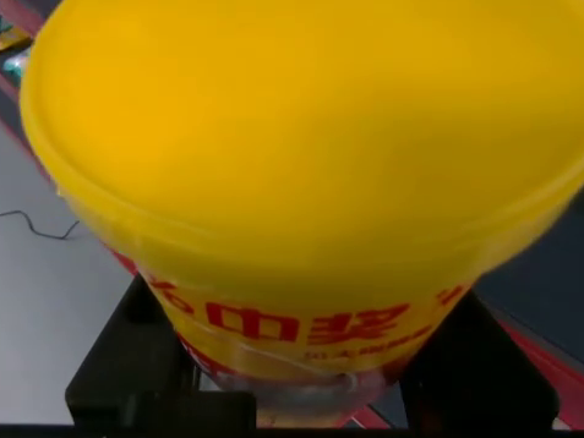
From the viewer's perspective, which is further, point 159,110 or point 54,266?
point 54,266

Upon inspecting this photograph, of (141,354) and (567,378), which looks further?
(567,378)

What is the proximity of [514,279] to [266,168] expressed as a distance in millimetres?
339

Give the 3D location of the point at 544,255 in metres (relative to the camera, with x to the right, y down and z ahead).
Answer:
(0.205, 0.030, 0.348)

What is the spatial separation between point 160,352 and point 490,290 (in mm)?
307

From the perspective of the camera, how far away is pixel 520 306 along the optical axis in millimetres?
315

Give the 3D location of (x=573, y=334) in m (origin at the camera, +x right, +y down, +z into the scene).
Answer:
(0.198, 0.082, 0.304)

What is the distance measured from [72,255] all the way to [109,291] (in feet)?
0.712

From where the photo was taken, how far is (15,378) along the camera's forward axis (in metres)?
1.112

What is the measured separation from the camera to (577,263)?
345 mm

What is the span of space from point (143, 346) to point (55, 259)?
150.3 cm

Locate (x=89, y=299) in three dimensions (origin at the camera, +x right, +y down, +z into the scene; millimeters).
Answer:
(-660, 263, 1256)

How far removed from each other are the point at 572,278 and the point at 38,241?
1.546 metres

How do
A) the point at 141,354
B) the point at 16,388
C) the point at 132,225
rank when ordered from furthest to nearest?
the point at 16,388 > the point at 141,354 > the point at 132,225

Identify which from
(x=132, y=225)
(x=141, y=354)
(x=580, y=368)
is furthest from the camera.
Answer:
(x=580, y=368)

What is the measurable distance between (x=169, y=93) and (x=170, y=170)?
0.038 feet

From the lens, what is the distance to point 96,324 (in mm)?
1207

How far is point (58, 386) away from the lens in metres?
1.103

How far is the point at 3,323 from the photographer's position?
1.204 m

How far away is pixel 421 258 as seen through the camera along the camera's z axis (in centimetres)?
4.4

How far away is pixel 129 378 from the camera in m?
0.068

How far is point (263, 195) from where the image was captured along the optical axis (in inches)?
1.75
